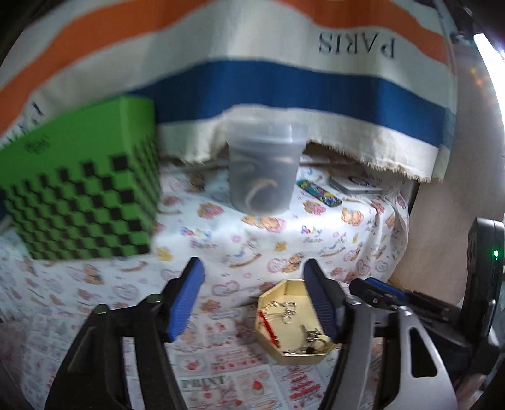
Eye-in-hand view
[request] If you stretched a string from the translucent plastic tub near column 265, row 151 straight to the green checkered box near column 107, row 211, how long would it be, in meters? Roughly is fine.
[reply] 0.15
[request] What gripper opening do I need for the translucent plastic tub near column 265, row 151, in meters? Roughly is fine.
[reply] 0.08
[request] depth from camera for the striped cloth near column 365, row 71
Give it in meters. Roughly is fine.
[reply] 0.17
